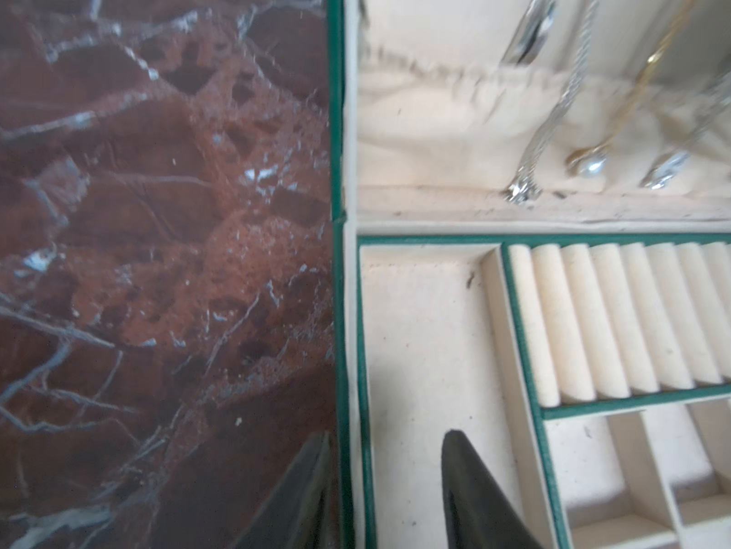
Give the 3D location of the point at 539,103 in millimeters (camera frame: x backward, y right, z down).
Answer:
(-114, 67, -62)

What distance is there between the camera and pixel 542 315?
12.7 cm

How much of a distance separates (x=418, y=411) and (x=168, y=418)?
0.379ft

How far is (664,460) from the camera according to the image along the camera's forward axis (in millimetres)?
128

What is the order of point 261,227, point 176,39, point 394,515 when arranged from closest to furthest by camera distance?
point 394,515 → point 261,227 → point 176,39

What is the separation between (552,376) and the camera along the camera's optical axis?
119mm

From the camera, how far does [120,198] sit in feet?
0.58

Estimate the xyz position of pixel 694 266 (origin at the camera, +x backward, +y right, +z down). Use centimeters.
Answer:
(-14.3, 16.6, -0.4)

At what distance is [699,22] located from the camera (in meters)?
0.10

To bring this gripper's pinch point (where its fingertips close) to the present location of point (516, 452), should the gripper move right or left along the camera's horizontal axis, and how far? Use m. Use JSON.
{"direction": "right", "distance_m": 0.054}

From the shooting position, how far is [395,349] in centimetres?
12.6

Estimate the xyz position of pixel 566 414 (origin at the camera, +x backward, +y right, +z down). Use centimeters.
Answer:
(-11.3, 7.7, 5.0)

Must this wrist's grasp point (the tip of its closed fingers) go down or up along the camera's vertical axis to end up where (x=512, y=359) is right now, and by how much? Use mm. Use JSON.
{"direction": "up", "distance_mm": 18}

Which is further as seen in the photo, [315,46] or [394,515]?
[315,46]

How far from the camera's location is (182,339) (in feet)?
0.52

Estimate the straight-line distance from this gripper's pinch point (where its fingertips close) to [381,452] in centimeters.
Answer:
2.4

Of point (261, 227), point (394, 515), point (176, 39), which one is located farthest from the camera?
point (176, 39)

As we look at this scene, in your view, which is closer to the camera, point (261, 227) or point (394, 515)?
point (394, 515)

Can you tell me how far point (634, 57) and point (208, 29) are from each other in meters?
0.25

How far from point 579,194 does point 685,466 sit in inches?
4.91

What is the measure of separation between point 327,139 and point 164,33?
0.13 m

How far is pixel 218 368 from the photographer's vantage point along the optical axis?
157mm

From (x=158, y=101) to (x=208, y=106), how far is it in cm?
2.8

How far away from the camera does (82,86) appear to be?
192 mm

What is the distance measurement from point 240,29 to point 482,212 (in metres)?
0.21

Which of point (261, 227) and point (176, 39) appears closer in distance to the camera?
point (261, 227)

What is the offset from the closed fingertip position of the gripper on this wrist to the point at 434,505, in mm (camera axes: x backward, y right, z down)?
(-19, 20, 31)
